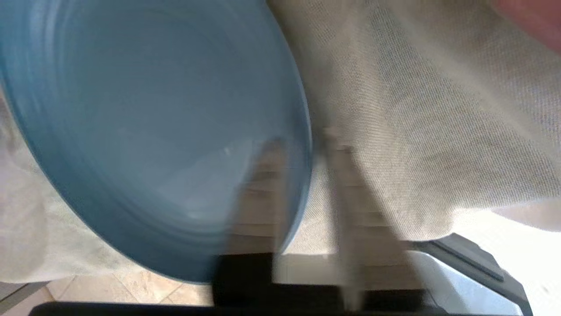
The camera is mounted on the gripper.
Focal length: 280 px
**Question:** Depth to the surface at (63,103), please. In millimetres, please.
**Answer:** 174

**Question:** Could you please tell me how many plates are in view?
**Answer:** There is one plate in view.

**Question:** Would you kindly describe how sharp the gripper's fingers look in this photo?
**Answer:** Blurry and out of focus.

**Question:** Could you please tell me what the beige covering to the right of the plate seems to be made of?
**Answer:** It seems to be made of woven fabric.

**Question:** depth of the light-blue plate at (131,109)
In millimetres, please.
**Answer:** 173

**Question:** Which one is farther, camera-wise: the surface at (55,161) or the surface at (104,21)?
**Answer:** surface at (55,161)

